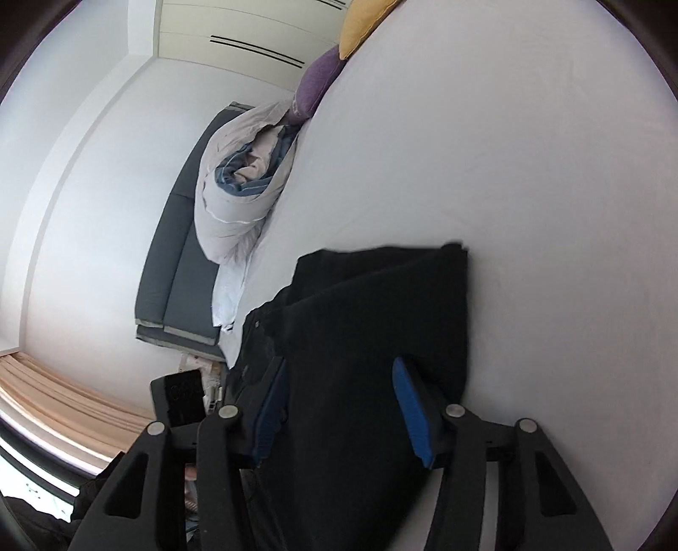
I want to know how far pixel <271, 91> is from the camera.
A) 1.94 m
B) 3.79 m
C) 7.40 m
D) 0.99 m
A
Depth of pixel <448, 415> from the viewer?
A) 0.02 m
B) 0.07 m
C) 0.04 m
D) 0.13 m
B
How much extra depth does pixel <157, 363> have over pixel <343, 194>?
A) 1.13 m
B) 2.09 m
A
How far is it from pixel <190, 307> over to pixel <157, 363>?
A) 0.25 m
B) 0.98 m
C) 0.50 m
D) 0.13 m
C
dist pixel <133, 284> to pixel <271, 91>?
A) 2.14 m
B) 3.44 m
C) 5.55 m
A
